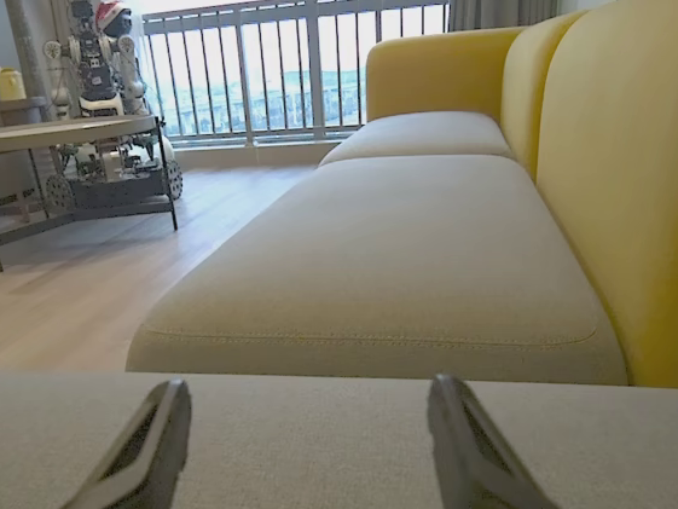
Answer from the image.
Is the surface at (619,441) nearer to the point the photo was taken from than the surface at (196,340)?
yes
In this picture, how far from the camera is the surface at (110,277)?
roughly 78.3 in
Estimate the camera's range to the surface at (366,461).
roughly 13.6 in
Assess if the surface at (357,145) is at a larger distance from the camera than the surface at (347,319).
yes
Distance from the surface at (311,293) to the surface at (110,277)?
roughly 58.3 in
